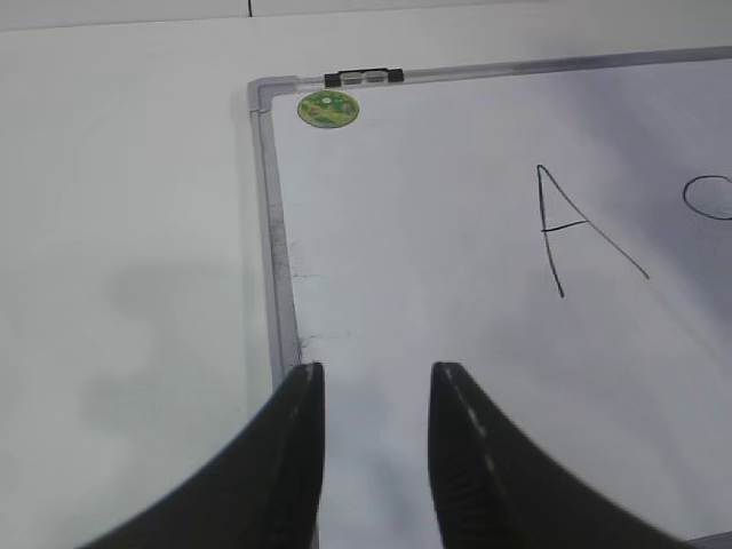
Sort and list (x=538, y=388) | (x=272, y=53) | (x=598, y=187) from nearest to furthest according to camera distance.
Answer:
(x=538, y=388)
(x=598, y=187)
(x=272, y=53)

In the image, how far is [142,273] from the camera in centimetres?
39.7

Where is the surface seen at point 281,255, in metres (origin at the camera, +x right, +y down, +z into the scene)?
(-0.061, 0.000, 0.406)

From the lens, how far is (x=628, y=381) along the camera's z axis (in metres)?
0.348

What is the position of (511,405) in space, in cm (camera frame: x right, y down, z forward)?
(8.6, 8.9, 33.4)

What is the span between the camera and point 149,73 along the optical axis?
55.2 cm

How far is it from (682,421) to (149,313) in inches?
13.28

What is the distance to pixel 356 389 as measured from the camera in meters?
0.338

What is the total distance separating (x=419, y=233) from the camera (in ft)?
1.378

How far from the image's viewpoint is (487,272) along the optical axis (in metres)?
0.398

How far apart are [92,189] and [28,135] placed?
96 millimetres

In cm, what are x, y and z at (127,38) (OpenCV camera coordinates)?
(-24.9, -22.7, 59.2)

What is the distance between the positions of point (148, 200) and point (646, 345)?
1.226 ft

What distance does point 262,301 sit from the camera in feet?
1.265

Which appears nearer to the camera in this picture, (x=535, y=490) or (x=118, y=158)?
(x=535, y=490)

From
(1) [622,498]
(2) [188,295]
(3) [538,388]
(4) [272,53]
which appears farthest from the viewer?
(4) [272,53]

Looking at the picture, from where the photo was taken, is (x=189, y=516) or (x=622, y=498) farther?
(x=622, y=498)

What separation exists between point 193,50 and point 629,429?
0.520 m

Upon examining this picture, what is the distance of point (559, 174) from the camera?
0.469m

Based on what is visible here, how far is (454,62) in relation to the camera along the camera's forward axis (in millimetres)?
584

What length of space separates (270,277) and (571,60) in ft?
1.320

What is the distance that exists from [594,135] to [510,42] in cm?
17.0

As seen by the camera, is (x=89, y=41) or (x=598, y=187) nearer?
(x=598, y=187)
